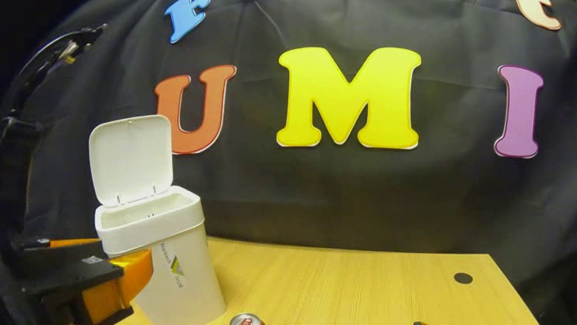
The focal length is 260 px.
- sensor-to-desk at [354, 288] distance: 526 mm.
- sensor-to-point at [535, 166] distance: 457 mm.
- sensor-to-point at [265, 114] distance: 691 mm.
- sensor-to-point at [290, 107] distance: 663 mm.
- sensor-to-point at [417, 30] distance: 544 mm.
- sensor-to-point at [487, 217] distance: 540 mm.
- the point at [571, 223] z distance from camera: 394 mm.
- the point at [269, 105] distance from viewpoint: 686 mm.
